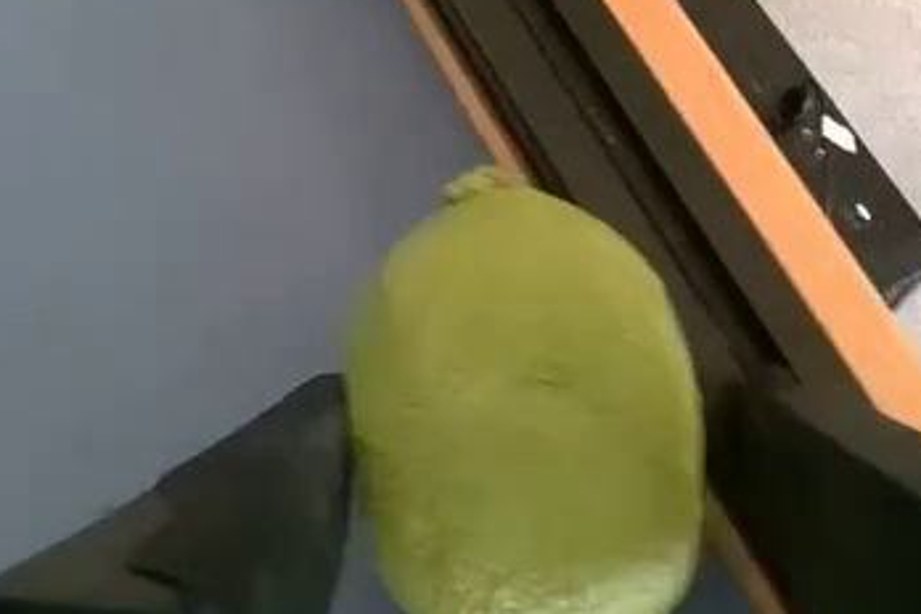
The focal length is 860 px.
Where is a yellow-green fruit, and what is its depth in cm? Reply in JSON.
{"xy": [520, 374], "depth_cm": 9.3}
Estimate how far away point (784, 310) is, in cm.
10.8
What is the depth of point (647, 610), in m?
0.093
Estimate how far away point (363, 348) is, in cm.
10.0
